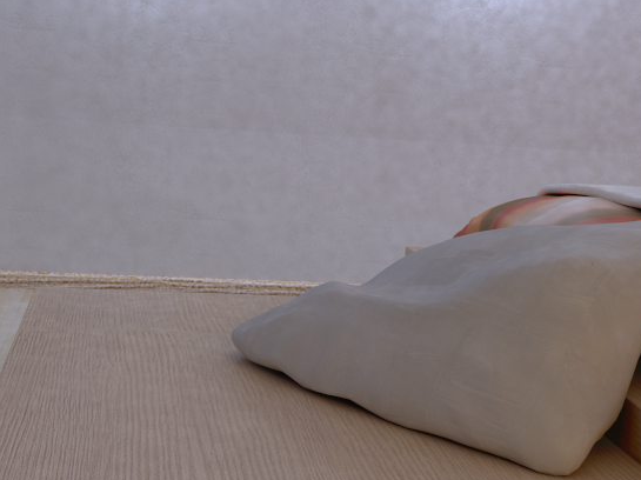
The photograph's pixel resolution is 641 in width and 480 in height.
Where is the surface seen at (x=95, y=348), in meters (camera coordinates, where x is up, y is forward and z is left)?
(-0.14, 1.29, 0.28)

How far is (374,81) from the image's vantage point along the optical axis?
9.85ft

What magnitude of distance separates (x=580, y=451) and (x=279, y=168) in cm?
209

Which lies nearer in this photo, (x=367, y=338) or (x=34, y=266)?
(x=367, y=338)

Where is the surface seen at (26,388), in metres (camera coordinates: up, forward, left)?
(-0.16, 1.11, 0.32)

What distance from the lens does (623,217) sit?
4.95 feet

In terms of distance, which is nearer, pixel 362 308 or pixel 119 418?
pixel 119 418

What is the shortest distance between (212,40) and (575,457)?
7.00ft

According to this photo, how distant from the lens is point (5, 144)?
2.85m

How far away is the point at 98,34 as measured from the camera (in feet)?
9.32

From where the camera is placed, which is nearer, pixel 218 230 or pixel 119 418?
pixel 119 418

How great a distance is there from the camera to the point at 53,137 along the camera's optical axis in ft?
9.41

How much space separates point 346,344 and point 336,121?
6.25ft

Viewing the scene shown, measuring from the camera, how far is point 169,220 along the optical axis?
2.96 metres

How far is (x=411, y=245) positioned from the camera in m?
3.11

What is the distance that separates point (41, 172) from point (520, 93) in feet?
4.59

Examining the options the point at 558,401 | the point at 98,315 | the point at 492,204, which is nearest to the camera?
the point at 558,401

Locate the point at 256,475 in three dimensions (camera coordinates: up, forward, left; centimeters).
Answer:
(-21, 93, 6)

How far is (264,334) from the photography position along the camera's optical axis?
1.24 metres

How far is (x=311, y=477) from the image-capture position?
936 mm

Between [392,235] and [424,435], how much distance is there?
204 cm

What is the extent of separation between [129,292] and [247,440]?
2.12 feet

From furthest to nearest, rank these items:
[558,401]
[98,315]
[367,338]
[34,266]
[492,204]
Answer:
1. [492,204]
2. [34,266]
3. [98,315]
4. [367,338]
5. [558,401]
